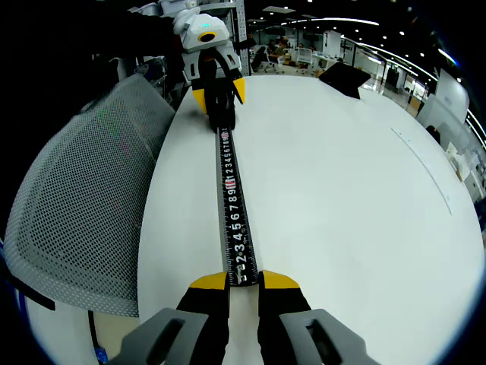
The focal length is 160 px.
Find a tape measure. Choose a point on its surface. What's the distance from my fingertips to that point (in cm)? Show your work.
Where the fingertips would meet: pixel (249, 266), depth ≈ 12.5 cm
Tape measure: pixel (241, 269), depth ≈ 11.5 cm
Ahead = object depth - fingertip depth = 11.5 - 12.5 = -1.0 cm
Right of the fingertips ≈ -0.6 cm
Down from the fingertips ≈ -0.2 cm
Distance = √(ahead² + right² + down²) = √((-1.0)² + (-0.6)² + (-0.2)²) = 1.2 cm
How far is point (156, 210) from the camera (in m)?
0.162
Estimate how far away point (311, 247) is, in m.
0.131
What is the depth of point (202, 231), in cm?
14.7
